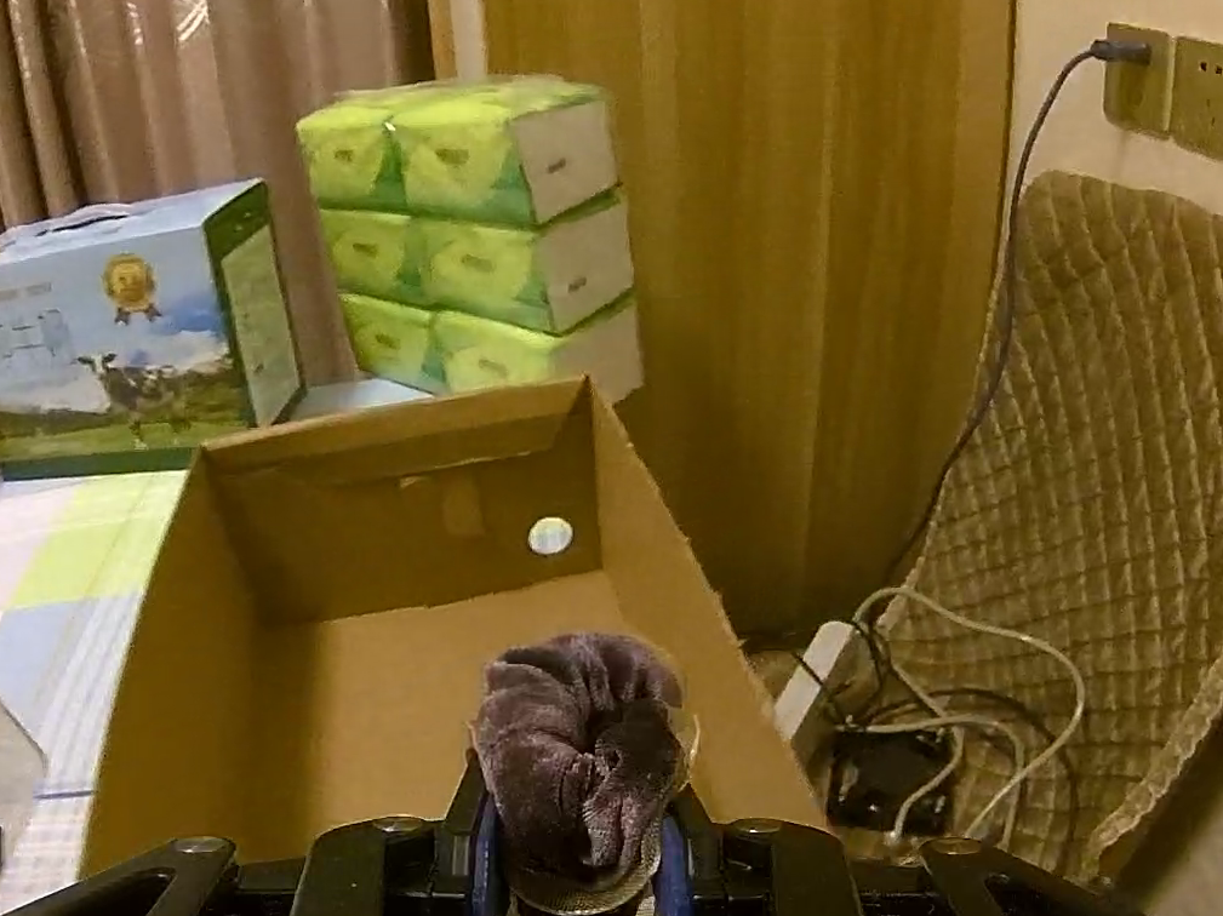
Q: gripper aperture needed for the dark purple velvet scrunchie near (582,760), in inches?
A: 1.1 in wide.
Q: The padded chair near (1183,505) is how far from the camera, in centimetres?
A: Somewhere near 56.0 cm.
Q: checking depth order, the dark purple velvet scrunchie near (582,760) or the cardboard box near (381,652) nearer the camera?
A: Closer: the dark purple velvet scrunchie
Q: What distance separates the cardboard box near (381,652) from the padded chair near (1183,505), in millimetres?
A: Close to 568 mm.
